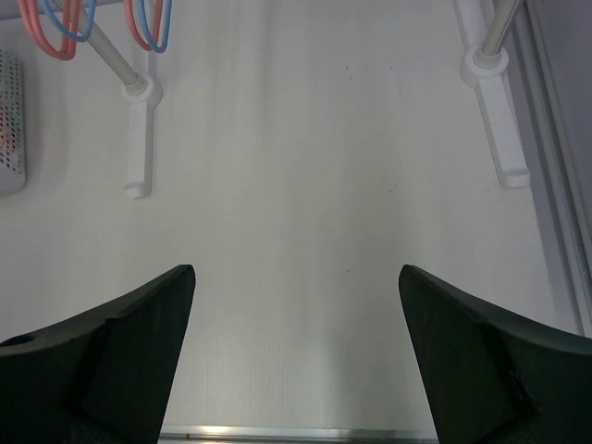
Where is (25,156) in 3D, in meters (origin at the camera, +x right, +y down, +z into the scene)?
(-0.457, -0.116, 0.597)

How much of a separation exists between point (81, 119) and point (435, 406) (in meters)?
0.679

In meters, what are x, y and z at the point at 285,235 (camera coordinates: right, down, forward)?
(-0.019, 0.013, 0.495)

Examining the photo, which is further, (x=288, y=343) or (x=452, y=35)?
(x=452, y=35)

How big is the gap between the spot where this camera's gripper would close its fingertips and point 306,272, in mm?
331

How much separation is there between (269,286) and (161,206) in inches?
8.07

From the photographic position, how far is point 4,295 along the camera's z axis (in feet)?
1.755

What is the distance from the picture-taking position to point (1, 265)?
1.804 ft

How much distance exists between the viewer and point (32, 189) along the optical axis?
1.900 feet

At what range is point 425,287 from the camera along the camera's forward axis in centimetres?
12.1

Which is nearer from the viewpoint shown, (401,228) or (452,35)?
(401,228)

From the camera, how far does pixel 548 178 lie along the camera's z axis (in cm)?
47.6

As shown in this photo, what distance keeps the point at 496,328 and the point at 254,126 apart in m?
0.510

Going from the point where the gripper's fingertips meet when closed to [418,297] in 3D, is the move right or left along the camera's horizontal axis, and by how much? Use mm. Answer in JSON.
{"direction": "right", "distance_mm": 44}

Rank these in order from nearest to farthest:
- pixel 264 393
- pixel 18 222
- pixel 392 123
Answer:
pixel 264 393, pixel 392 123, pixel 18 222

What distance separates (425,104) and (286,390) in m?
0.432

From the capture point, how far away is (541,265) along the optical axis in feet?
1.433

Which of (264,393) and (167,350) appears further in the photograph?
(264,393)

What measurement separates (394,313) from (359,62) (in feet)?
1.224

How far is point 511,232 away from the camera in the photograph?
45.2 cm

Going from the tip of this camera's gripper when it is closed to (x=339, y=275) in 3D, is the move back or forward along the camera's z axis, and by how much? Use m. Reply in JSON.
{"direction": "forward", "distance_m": 0.321}

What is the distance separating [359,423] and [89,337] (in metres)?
0.417

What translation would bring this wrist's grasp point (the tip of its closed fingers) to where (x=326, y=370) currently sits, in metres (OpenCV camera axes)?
(0.034, 0.158, 0.293)

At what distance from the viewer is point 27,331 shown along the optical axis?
0.514m

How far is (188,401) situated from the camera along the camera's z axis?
456mm

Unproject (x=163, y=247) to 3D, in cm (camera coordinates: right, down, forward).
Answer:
(-19.5, 3.1, 51.8)

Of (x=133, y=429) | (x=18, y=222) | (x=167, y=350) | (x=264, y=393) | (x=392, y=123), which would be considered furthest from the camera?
(x=18, y=222)
